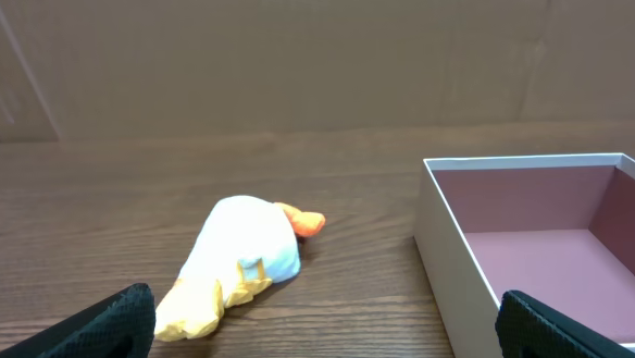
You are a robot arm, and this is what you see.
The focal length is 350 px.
depth of the brown cardboard wall at column 306, row 46
I need it in mm. A rough figure will do. Use a full sentence. Don't guess: give "none" if it isn't shown.
The distance between the camera and the brown cardboard wall at column 306, row 46 comes out to 543mm.

